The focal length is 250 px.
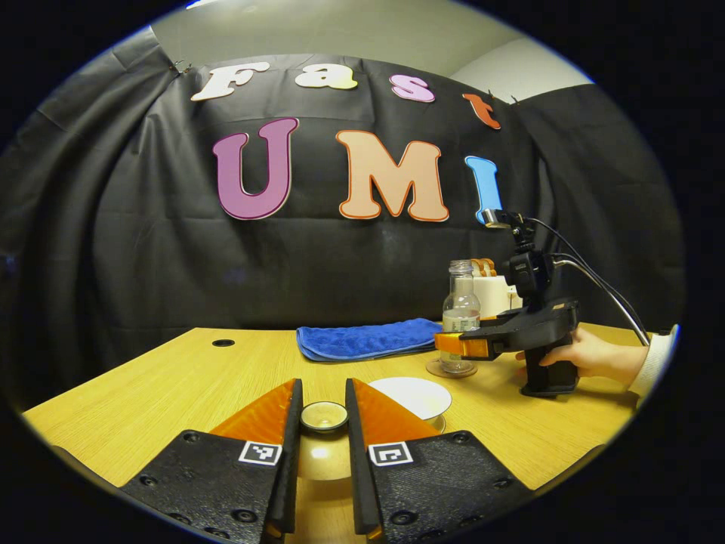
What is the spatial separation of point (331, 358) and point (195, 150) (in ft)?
2.520

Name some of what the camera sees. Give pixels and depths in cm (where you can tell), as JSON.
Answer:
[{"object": "clear water bottle", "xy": [460, 313]}, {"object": "teacup lid", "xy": [323, 452], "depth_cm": 8.7}, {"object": "wooden table", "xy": [160, 384], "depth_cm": 21.6}, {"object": "round coaster", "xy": [447, 371], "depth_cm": 33.2}, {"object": "open white teacup", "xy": [413, 397], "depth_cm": 18.2}]

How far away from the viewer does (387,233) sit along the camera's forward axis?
65.6 cm

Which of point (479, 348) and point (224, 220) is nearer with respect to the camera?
point (479, 348)

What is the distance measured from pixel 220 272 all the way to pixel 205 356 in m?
0.290

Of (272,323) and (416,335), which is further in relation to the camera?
(272,323)

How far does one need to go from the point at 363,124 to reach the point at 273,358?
775 mm

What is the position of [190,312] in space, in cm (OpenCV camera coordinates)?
(-48.1, 13.0, 55.0)

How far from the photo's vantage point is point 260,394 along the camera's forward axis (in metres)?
0.261

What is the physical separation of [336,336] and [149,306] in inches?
22.05

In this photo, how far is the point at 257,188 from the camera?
1.888 feet

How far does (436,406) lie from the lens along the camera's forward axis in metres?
0.165

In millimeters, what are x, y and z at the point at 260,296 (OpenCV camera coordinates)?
(-269, 74, 600)

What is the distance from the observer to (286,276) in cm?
61.1

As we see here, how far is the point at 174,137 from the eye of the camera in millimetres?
489

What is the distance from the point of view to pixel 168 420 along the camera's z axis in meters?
0.146

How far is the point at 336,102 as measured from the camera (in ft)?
2.042

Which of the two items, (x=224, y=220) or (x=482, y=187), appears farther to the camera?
(x=482, y=187)
